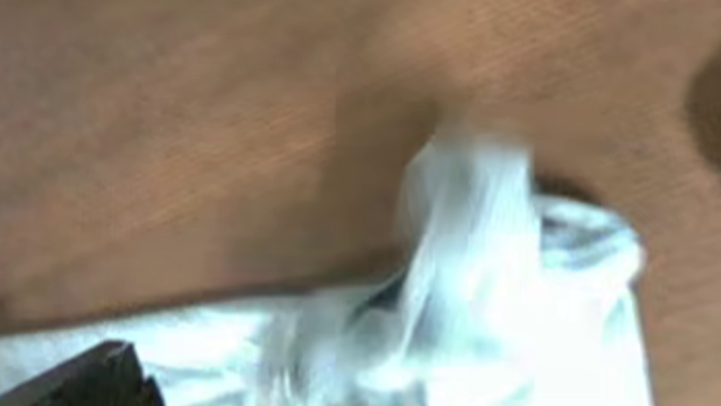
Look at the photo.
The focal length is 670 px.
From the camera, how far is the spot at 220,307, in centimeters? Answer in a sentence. The spot at 220,307 appears at a camera distance of 28.4 centimeters.
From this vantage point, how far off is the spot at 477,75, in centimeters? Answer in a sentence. The picture puts the spot at 477,75 at a depth of 24.5 centimeters.
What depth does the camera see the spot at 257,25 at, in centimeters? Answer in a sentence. From the viewpoint of this photo, the spot at 257,25 is 27.8 centimeters away.
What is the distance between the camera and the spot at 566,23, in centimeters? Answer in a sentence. The camera's distance to the spot at 566,23 comes out to 23.2 centimeters.
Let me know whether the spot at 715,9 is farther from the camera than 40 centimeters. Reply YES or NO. NO
